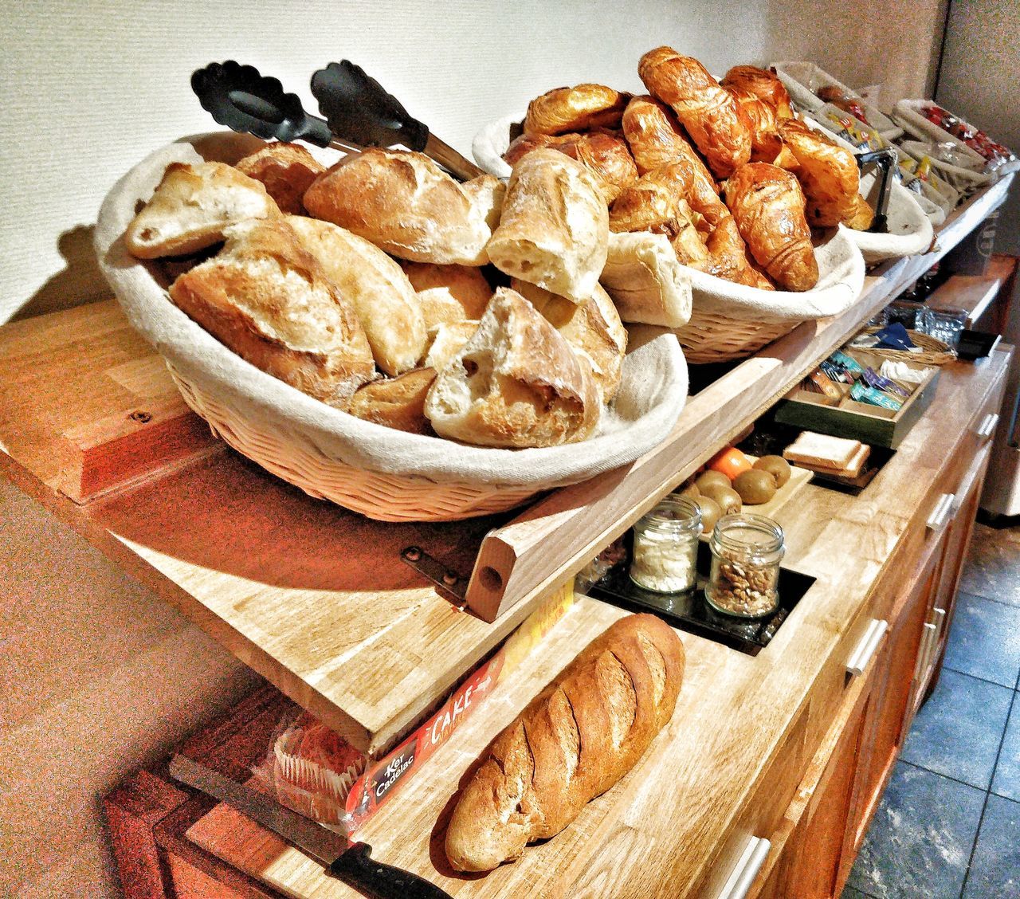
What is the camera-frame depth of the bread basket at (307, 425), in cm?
52.1
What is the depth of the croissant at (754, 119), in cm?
110.5
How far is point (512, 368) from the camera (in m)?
0.51
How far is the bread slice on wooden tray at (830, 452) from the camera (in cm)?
153.8
